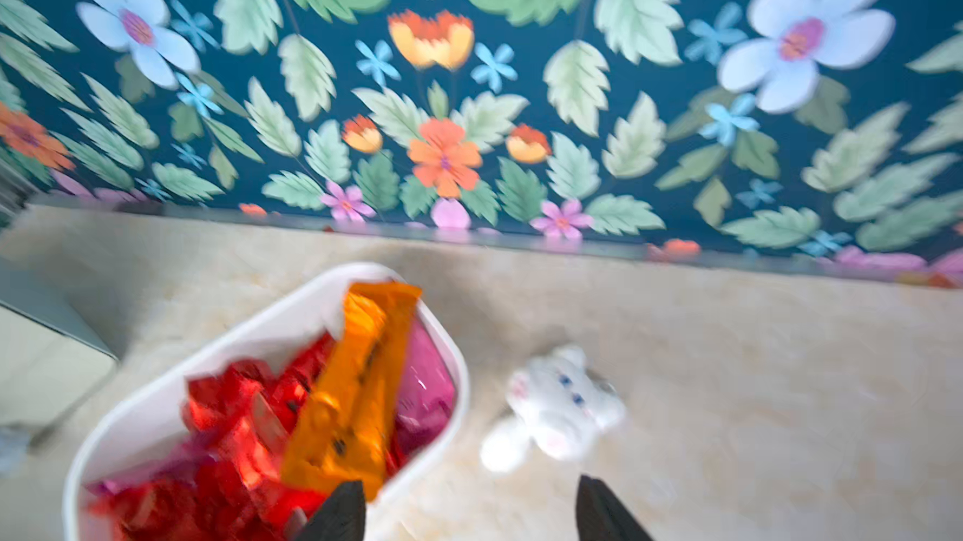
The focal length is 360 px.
What's the remaining forward stroke to the orange tea bag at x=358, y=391? Use a full sentence.
For the fingertips to be even with the orange tea bag, the arm must advance 4.5 inches.
Must the end effector translate rightward to align with the orange tea bag?
No.
How far the fingers are from the small white plush toy? Use a full sentence.
The small white plush toy lies roughly 7.3 inches from the fingertips.
